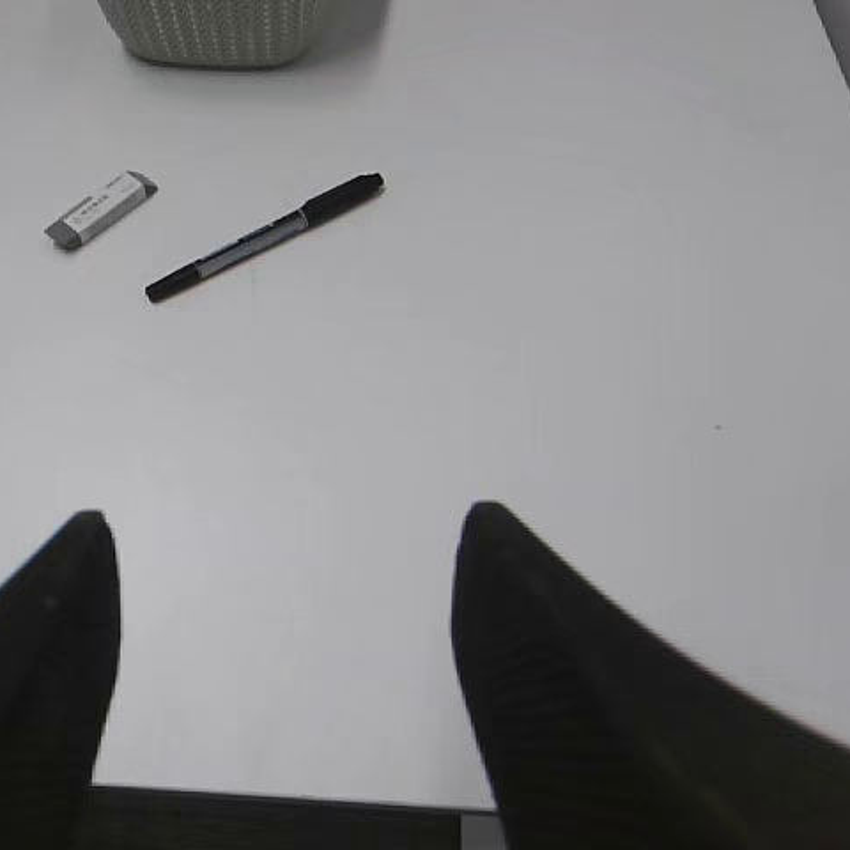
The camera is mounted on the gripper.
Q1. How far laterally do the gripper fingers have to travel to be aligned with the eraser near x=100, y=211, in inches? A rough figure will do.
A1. That's 4in to the left.

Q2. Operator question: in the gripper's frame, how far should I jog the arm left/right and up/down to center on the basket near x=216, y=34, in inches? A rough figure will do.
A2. Move the gripper 1in to the left and 2in up.

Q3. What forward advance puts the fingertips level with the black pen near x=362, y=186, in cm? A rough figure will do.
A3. I'd say 36cm.

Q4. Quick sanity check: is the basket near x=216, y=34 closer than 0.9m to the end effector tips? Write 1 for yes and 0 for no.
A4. 1

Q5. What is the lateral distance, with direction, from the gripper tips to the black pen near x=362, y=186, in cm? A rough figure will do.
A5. 4cm to the right.

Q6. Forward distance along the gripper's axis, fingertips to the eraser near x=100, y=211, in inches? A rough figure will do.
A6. Roughly 14in.

